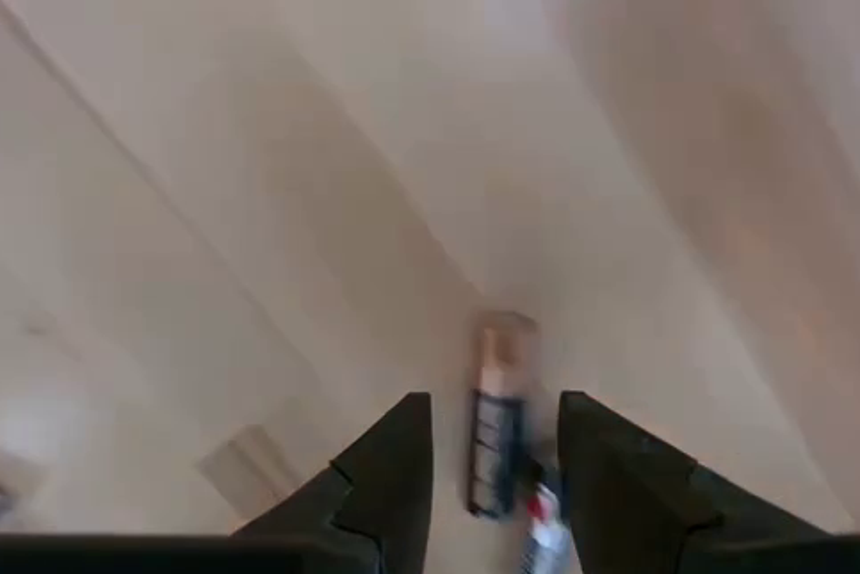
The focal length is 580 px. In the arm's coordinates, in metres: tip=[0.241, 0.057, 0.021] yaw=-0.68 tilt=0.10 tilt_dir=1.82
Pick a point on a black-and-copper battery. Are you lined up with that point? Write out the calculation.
Black-and-copper battery: pixel (508, 332)
Going straight down, the gripper lands at: (490, 378)
Error right in the image ≈ 0.004 m
Error up in the image ≈ 0.009 m
Image right, in the arm's axes = (cos(yaw), sin(yaw)) = (cos(-0.68), sin(-0.68)) = (0.778, -0.629)
Image up, in the arm's axes = (-sin(yaw), cos(yaw)) = (0.629, 0.778)
Move = error right × image right + error up × image up = 0.004 × (0.778, -0.629) + 0.009 × (0.629, 0.778) = (0.009, 0.004) m
Goal = tip + move = (0.241, 0.057) + (0.009, 0.004) = (0.250, 0.061) m
Length of the move = √(0.009² + 0.004²) = 0.010 m
Lined up (within 0.02 m)? 0.010 < 0.02, so yes
